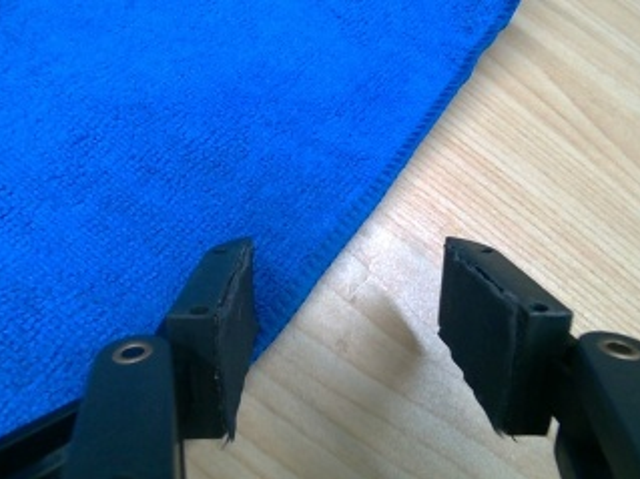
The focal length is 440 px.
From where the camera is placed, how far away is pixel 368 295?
0.387 feet

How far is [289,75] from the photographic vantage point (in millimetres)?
133

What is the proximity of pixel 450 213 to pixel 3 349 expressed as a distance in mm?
117

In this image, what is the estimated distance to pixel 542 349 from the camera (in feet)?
0.221

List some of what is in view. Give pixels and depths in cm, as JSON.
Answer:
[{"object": "cloth", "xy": [89, 151], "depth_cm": 10.2}]

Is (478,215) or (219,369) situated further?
(478,215)

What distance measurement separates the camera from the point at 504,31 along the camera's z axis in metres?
0.171

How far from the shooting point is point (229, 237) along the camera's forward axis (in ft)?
0.328

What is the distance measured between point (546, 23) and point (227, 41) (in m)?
0.132

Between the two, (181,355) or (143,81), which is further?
(143,81)

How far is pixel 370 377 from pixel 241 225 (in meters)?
0.050

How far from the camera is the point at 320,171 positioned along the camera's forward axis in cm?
11.7

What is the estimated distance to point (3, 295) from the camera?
0.285ft

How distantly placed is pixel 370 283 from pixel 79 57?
10.0cm

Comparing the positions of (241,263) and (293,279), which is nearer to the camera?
(241,263)

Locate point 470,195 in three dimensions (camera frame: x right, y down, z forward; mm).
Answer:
(47, -14, 137)

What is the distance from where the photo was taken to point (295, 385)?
106 millimetres

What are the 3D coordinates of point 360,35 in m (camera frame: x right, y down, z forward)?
(0.014, -0.070, 0.149)
